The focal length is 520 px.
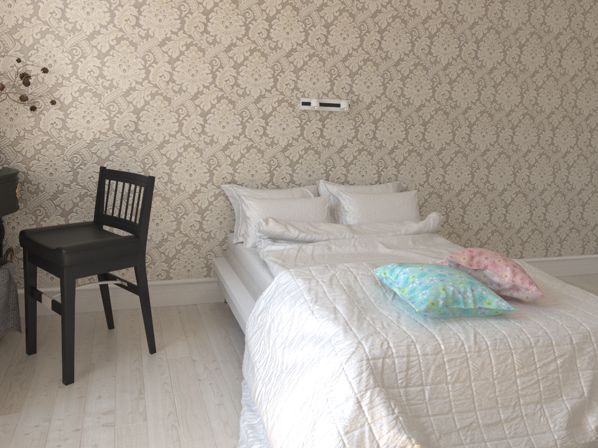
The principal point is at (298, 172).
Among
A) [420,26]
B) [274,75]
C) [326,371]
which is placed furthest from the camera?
[420,26]

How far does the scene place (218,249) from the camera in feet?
10.3

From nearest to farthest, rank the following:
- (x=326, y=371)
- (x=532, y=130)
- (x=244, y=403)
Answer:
1. (x=326, y=371)
2. (x=244, y=403)
3. (x=532, y=130)

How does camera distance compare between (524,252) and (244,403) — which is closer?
(244,403)

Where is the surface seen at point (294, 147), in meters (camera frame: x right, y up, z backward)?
(-0.03, 0.15, -3.21)

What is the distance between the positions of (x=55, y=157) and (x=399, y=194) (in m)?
1.99

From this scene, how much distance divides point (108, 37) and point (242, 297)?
5.13 feet

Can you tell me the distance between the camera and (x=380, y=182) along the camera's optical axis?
11.3ft

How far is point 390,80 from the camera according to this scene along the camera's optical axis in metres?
3.37

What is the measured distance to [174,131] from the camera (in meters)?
2.96

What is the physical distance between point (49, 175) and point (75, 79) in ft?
1.77

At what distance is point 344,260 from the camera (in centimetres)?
246

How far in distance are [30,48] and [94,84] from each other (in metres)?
0.35

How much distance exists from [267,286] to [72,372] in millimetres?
881

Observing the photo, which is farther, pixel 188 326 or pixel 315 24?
pixel 315 24

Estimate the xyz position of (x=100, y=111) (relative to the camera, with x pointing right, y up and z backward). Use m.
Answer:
(-1.08, 0.33, -2.82)

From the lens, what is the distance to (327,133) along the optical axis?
10.7ft

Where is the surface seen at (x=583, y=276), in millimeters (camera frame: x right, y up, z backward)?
(2242, -822, -4066)

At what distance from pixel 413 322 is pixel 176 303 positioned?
1794 millimetres

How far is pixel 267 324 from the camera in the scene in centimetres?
192

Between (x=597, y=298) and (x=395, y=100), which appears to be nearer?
(x=597, y=298)

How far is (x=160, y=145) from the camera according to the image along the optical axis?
9.66 ft

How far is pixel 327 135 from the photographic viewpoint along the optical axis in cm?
327
